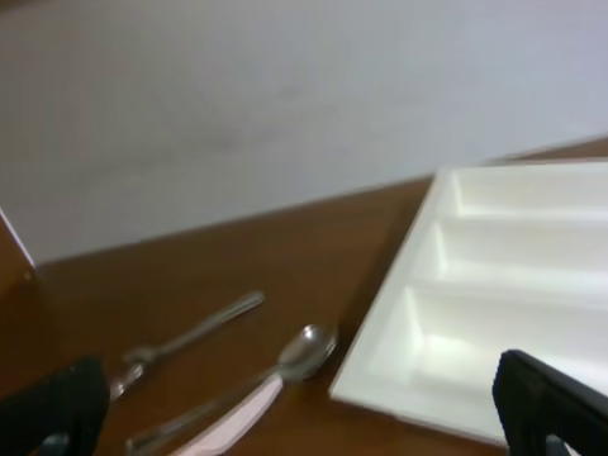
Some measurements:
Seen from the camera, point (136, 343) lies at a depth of 43.4 cm.
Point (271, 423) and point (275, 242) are 27.4 cm apart.
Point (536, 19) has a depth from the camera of 51.4 cm.
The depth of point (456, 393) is 28.5 cm.
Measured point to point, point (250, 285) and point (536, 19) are 48.6 cm apart.
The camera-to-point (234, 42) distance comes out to 54.0 cm.
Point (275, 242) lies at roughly 54.7 cm from the camera.
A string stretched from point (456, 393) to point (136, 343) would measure 32.1 cm.
